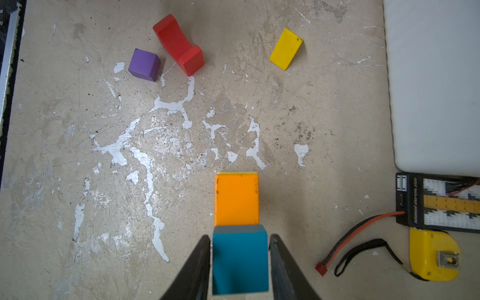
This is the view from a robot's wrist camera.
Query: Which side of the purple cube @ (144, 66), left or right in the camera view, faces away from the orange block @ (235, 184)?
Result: Left.
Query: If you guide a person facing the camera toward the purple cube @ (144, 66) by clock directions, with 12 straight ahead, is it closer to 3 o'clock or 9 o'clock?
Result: 3 o'clock.
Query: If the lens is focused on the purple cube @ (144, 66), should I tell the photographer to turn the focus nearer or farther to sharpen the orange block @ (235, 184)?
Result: Nearer.
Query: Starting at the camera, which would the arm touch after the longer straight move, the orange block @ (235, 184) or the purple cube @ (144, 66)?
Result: The purple cube.
